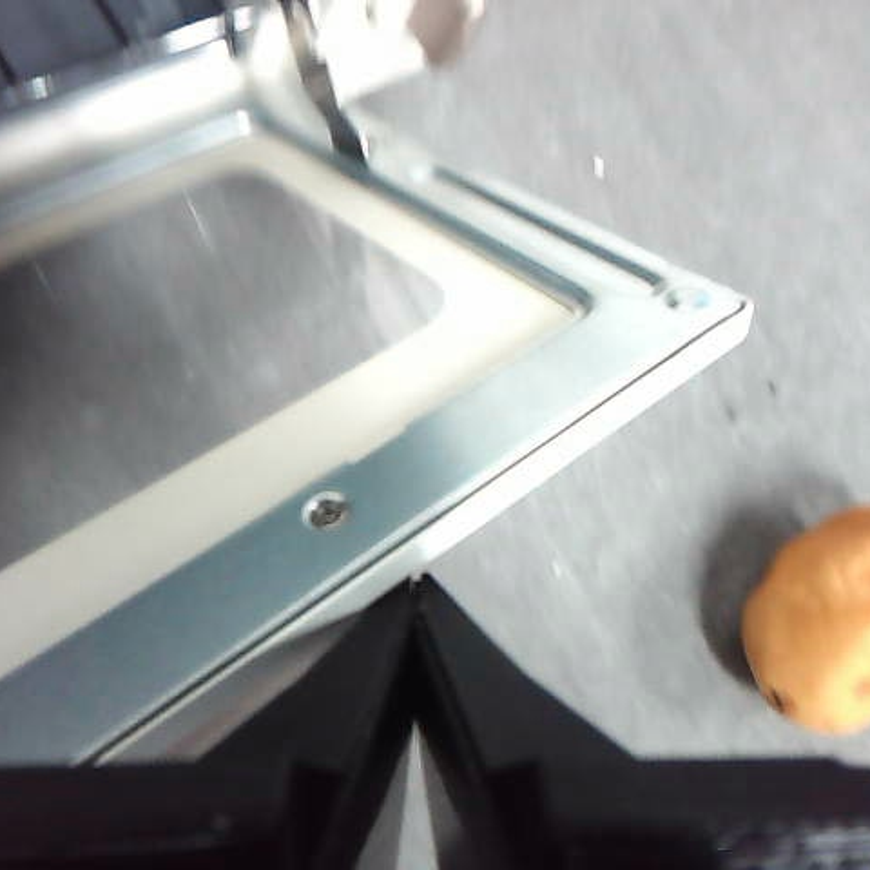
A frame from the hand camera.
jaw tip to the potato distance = 203 millimetres
